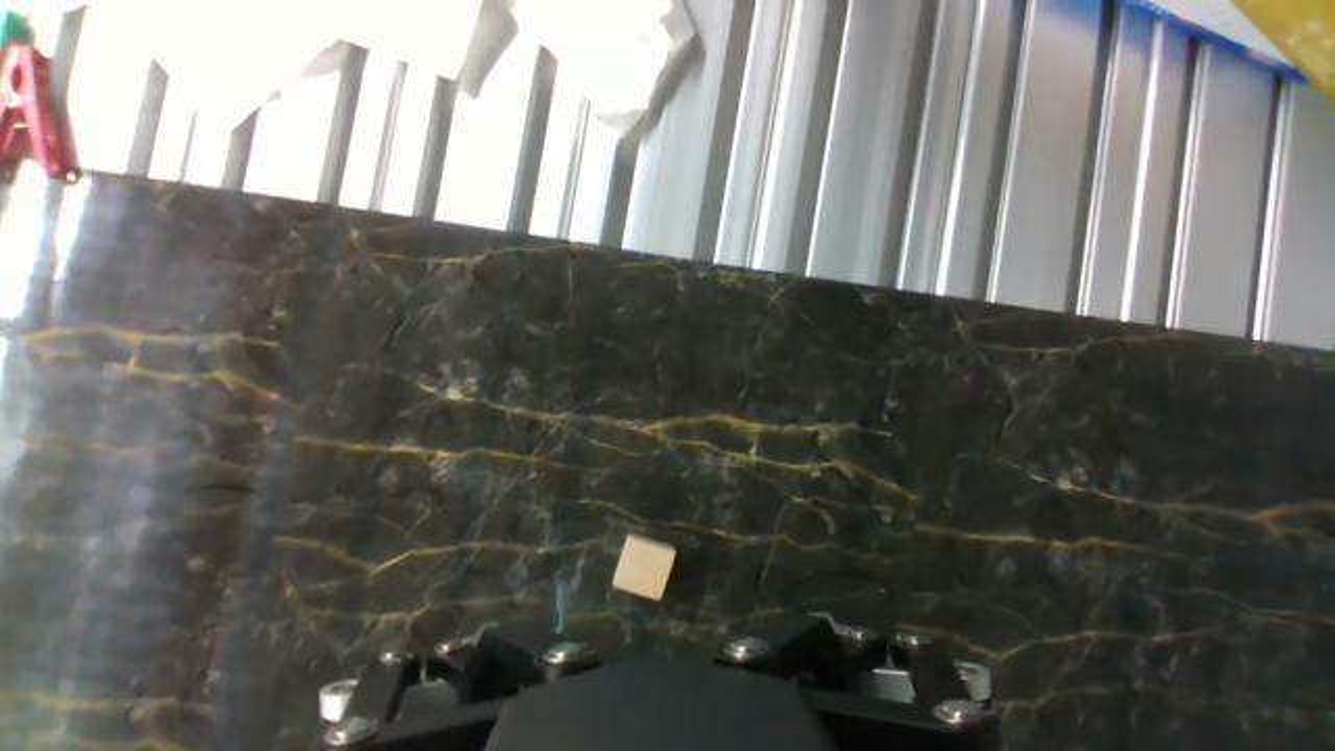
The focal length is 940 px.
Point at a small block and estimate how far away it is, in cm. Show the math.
Pixel: (641, 574)
Endpoints: (636, 593), (653, 541)
Span in pixels = √((653 - 636)² + (593 - 541)²) = 55 px
Actual span ≈ 2.1 cm
Distance = focal length · actual span / span in pixels = 940 · 2.1 / 55 = 35.9 cm
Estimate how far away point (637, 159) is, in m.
0.402
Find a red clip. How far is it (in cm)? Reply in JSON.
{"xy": [34, 132], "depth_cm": 37.8}
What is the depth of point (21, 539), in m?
0.378
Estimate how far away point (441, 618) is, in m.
0.382
